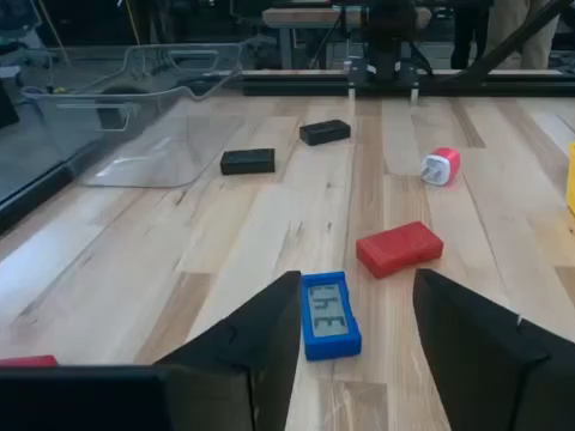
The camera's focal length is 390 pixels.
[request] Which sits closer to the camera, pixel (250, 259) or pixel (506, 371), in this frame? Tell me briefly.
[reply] Of pixel (250, 259) and pixel (506, 371), the lower depth value goes to pixel (506, 371).
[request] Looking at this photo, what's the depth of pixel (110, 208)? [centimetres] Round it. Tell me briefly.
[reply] Pixel (110, 208) appears at a camera distance of 42 centimetres.
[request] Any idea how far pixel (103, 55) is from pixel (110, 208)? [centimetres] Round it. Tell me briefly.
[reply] Measured in 3D, the distance from pixel (103, 55) to pixel (110, 208) is 498 centimetres.
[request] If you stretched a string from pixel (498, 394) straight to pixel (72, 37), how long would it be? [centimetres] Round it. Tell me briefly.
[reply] The straight-line distance between pixel (498, 394) and pixel (72, 37) is 543 centimetres.
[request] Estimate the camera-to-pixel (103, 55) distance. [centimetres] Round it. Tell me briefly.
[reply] Pixel (103, 55) lies at roughly 465 centimetres from the camera.
